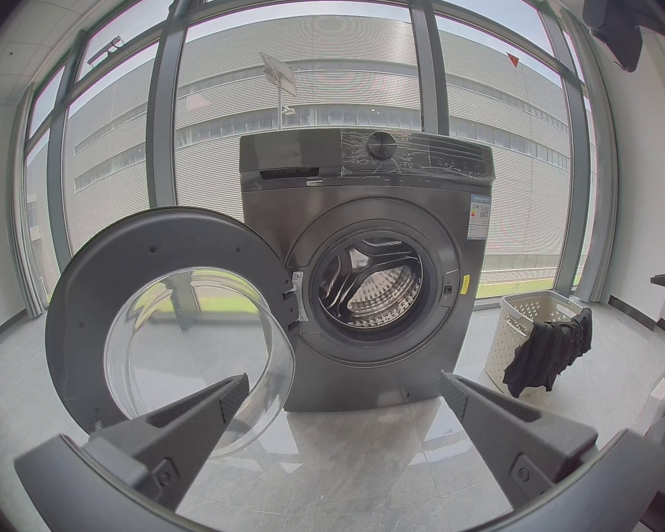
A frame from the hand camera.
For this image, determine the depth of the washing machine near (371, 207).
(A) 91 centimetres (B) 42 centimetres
B
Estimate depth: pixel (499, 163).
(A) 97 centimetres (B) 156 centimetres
A
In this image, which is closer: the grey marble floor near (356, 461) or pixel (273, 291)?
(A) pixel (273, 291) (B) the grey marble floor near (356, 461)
A
